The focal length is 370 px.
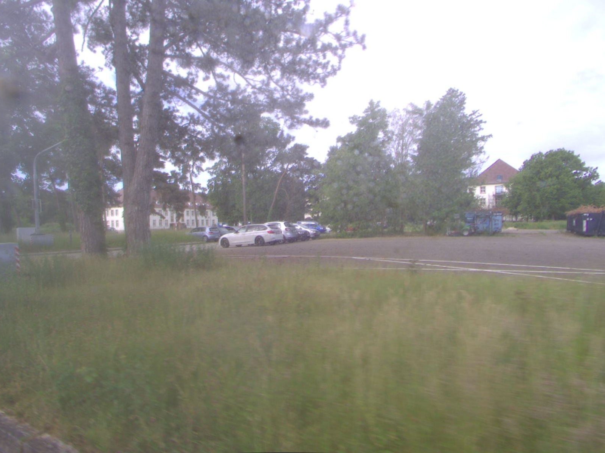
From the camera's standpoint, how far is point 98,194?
11146mm

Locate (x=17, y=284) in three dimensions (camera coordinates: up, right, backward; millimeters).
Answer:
(-917, -4678, -5831)

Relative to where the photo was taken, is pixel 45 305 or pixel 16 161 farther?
pixel 16 161

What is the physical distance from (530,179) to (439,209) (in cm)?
4952

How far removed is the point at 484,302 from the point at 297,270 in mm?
3974

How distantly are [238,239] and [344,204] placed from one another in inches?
379

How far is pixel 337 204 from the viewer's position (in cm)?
2935

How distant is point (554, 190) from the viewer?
64704 millimetres

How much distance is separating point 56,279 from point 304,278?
16.8 feet

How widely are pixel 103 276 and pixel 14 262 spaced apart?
5.54 ft

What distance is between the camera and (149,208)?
1155 cm

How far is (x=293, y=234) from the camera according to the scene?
26.3 metres

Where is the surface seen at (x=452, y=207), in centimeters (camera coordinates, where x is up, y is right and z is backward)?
(126, 1070, -2724)

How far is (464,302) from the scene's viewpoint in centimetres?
527

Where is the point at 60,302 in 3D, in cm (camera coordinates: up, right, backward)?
(-116, -379, -560)

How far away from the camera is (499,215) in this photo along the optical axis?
2801 cm

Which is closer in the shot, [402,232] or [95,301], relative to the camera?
[95,301]

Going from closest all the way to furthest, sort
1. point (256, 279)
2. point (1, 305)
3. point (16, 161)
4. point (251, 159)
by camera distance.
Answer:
point (1, 305), point (256, 279), point (251, 159), point (16, 161)

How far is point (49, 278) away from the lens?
7258mm

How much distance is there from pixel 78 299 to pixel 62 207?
7612 centimetres

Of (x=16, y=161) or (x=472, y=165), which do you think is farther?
(x=16, y=161)

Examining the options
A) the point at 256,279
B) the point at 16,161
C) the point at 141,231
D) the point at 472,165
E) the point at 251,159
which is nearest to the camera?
the point at 256,279

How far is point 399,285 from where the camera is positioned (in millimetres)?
5761
